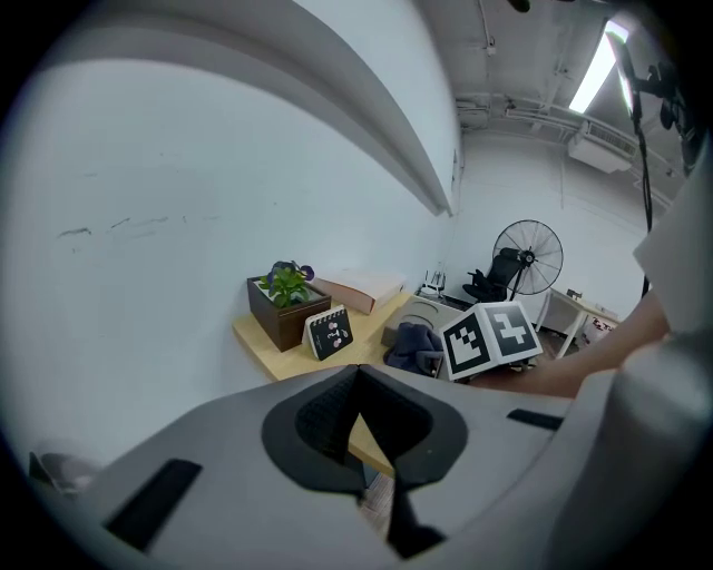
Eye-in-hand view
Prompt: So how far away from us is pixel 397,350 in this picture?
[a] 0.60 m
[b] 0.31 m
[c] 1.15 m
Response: [b] 0.31 m

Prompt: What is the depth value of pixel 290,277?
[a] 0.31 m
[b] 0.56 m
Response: [a] 0.31 m

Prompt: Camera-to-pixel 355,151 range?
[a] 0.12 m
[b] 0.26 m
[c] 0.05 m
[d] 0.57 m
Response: [d] 0.57 m

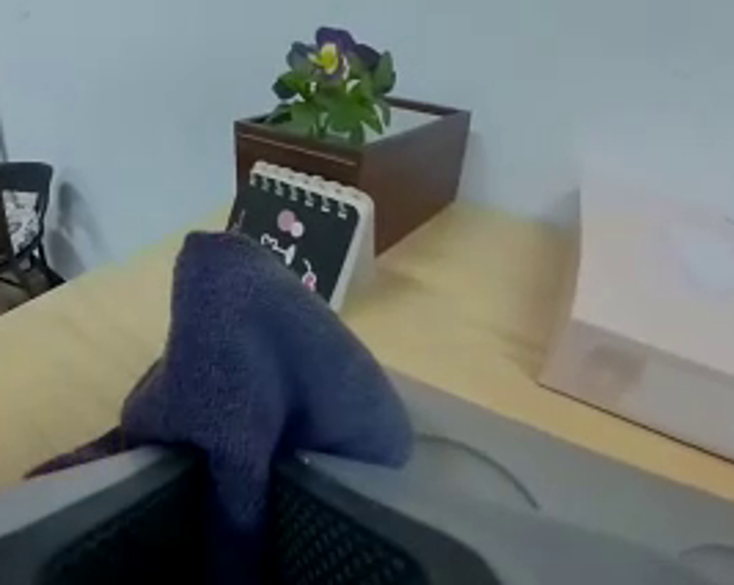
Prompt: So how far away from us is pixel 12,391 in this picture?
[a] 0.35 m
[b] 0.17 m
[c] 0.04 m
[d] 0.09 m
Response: [b] 0.17 m

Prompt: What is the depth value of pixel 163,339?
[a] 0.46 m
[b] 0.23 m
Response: [b] 0.23 m

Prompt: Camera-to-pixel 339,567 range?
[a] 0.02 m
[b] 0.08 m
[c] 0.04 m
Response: [b] 0.08 m

